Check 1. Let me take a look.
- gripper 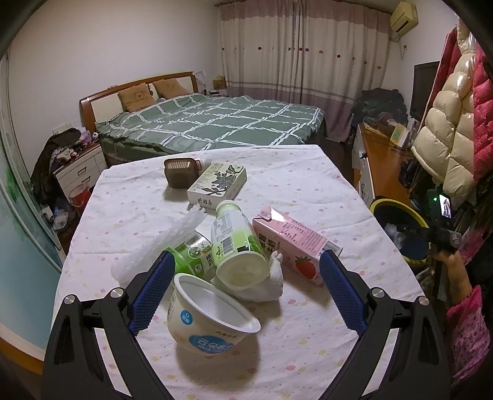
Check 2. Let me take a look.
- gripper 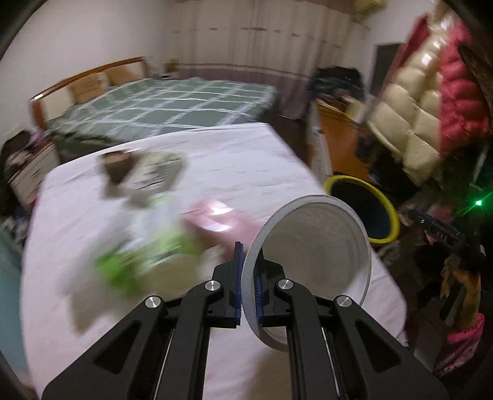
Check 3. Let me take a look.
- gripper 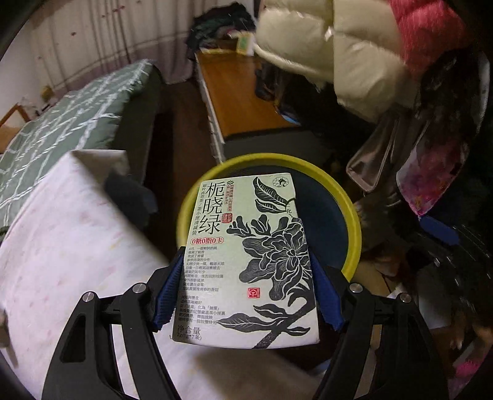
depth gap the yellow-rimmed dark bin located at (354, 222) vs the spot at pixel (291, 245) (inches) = 5.0
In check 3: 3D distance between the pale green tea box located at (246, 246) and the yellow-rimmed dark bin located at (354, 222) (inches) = 7.7
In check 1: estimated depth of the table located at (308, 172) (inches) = 17.6
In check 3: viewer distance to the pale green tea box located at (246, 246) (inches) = 3.9
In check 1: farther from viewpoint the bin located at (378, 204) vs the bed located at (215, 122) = bed
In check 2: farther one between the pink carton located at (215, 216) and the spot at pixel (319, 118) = spot at pixel (319, 118)
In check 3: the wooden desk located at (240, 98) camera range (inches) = 26.2
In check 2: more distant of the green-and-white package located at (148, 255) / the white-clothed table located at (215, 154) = white-clothed table
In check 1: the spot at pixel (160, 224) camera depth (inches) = 12.1
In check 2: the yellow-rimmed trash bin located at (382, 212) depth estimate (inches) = 17.8
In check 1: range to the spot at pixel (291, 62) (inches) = 93.2
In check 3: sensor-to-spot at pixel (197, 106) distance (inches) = 71.6
